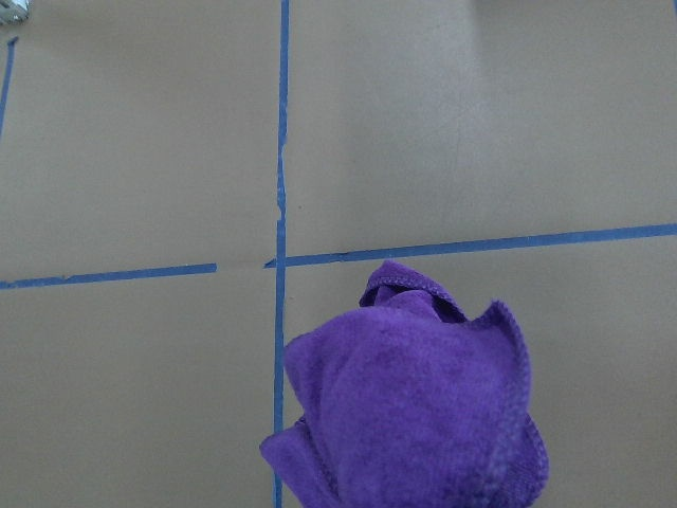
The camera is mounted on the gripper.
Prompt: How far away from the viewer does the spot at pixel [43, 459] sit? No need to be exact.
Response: 51 cm.

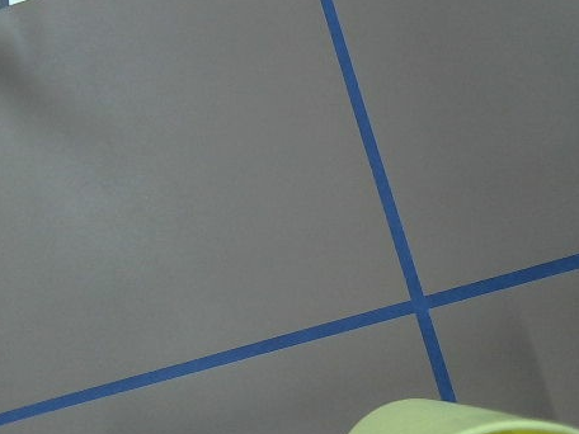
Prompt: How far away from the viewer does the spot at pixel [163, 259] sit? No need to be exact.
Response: 51 cm.

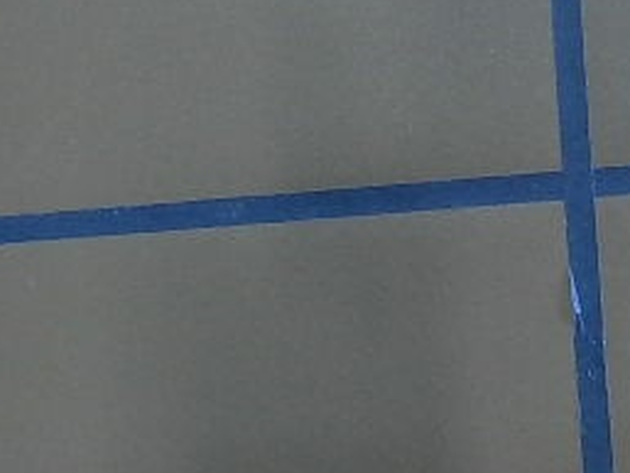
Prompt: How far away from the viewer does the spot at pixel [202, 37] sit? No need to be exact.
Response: 41 cm.

